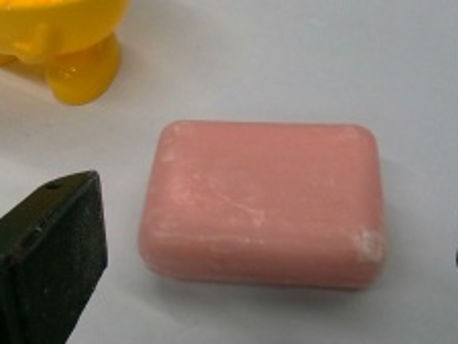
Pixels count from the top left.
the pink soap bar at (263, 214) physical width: 0.052 m
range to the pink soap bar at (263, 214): 0.134 m
